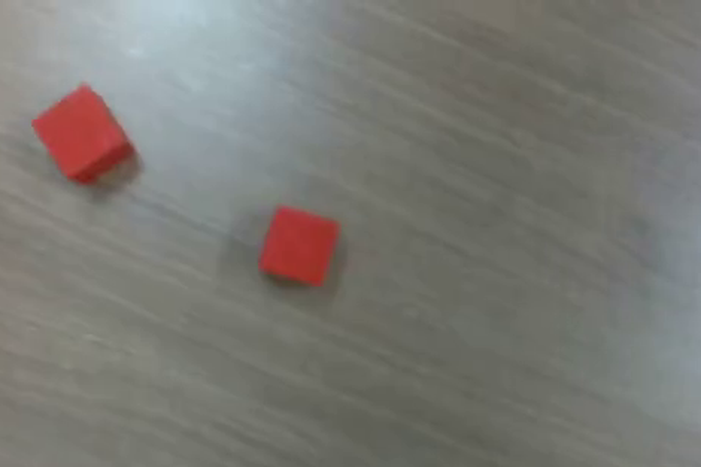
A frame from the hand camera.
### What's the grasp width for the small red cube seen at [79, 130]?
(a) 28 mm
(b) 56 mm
a

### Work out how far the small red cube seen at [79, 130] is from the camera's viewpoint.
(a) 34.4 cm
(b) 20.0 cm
a

